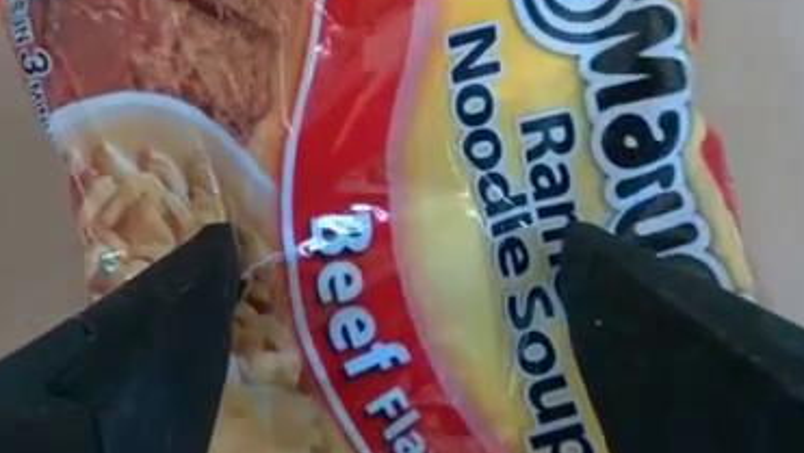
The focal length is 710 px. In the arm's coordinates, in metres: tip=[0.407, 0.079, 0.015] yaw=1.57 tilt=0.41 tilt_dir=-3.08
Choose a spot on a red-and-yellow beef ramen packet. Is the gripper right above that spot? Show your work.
Red-and-yellow beef ramen packet: at (393, 172)
Spot straight below the gripper: (392, 269)
Offset right in the picture ≈ -0.001 m
Offset up in the picture ≈ 0.015 m
Picture right, in the arm's axes = (cos(yaw), sin(yaw)) = (cos(1.57), sin(1.57)) = (0.001, 1.000)
Picture up, in the arm's axes = (-sin(yaw), cos(yaw)) = (-1.000, 0.001)
Move = offset right · picture right + offset up · picture up = -0.001 · (0.001, 1.000) + 0.015 · (-1.000, 0.001) = (-0.015, -0.001) m
New position = tip + move = (0.407, 0.079) + (-0.015, -0.001) = (0.392, 0.078) m
Length of the move = √((-0.015)² + (-0.001)²) = 0.015 m
Lined up (within 0.02 m)? 0.015 < 0.02, so yes
